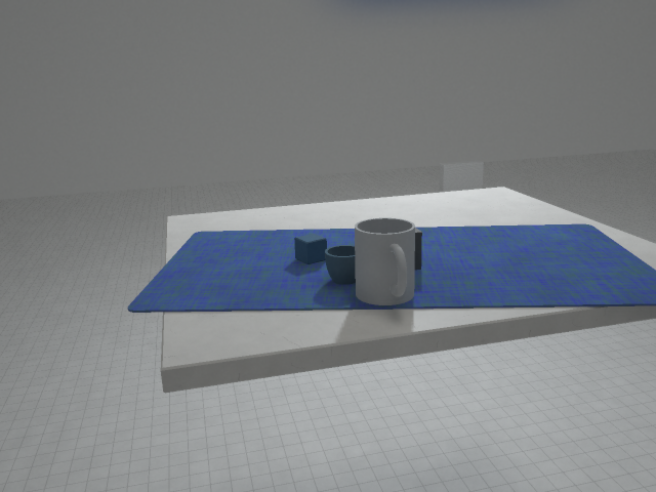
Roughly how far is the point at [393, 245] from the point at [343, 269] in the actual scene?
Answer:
10.1 cm
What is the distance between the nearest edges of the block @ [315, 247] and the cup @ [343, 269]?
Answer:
5.5 cm
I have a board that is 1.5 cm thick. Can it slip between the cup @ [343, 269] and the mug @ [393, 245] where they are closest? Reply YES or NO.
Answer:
NO
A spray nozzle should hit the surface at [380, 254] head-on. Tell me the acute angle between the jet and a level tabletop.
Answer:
0°
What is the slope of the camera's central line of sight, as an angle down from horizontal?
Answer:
18°
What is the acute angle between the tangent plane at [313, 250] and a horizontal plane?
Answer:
90°
